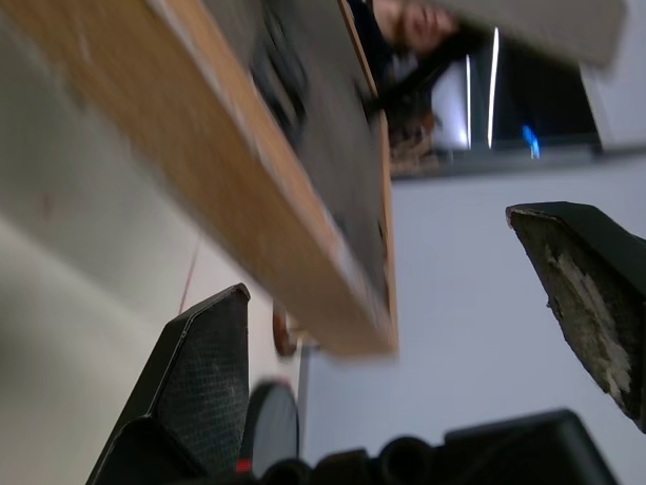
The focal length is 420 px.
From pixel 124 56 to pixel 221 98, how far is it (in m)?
0.02

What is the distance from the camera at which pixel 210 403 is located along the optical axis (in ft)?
0.26

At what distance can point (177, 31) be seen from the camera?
7.2 cm

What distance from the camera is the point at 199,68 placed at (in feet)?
0.25

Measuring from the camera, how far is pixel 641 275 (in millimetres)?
63

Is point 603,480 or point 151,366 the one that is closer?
point 603,480

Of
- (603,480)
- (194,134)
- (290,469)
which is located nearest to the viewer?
(603,480)

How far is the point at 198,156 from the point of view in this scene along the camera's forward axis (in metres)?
0.09

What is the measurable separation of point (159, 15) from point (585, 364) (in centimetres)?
10.1

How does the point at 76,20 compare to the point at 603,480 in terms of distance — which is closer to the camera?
the point at 603,480

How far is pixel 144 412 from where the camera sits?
65mm

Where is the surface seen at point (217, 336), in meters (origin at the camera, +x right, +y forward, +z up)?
(-0.023, 0.089, -0.020)

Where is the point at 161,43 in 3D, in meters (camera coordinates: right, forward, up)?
(-0.029, 0.073, 0.036)

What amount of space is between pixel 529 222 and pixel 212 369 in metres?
0.08

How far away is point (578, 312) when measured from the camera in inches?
3.11

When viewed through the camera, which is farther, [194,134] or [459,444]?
[194,134]

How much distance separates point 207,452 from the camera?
75mm

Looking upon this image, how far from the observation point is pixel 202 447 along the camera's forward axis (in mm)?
74

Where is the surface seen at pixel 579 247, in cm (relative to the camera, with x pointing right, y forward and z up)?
(4.6, 7.5, -0.1)

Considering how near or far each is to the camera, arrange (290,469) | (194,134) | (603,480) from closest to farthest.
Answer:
(603,480)
(290,469)
(194,134)
